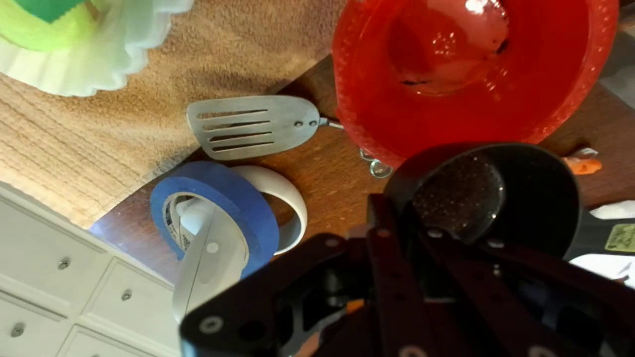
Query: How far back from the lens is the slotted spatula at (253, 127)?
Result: approx. 252 mm
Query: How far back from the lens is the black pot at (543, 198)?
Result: approx. 168 mm
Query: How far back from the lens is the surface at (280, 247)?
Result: approx. 328 mm
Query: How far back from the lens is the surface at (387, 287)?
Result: approx. 92 mm
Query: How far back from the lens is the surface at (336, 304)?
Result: approx. 123 mm
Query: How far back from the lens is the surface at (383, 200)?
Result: approx. 160 mm
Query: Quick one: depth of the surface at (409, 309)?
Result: approx. 83 mm
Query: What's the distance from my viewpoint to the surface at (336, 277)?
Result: approx. 119 mm
